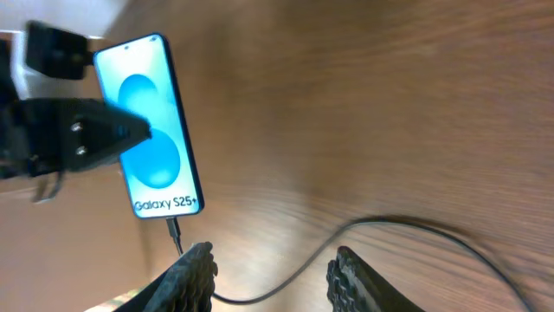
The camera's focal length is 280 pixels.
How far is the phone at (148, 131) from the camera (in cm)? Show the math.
Actual span ≈ 15.8 cm
Edges: (128, 42), (168, 216)
Span in pixels = √((168 − 128)² + (216 − 42)²) = 179 px
Depth = focal length × actual span ÷ span in pixels = 280 × 15.8 ÷ 179 = 24.7 cm
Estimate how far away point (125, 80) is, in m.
0.247
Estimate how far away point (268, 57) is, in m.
0.333
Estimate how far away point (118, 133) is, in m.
0.245
